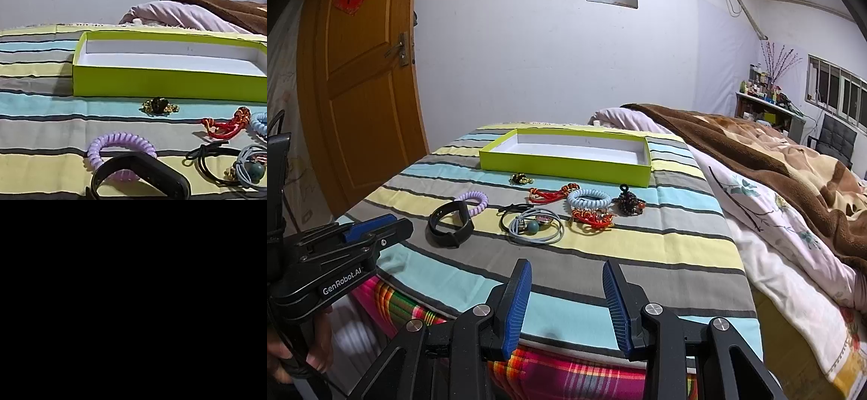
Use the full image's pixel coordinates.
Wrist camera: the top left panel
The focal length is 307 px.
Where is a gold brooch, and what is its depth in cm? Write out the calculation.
Location: (159, 107)
Endpoints: (141, 107), (178, 107)
Size in the image = 178 - 141 = 37 px
Real size ≈ 3.9 cm
Distance = focal length × real size / size in the image = 307 × 3.9 / 37 = 32.4 cm
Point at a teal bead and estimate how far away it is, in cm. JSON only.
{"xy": [254, 173], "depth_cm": 22.1}
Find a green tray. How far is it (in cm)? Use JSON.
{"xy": [189, 86], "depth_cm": 32.1}
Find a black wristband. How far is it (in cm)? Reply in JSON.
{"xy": [139, 195], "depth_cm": 20.7}
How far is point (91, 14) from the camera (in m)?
1.442
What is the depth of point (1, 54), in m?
0.430
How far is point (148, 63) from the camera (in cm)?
41.0
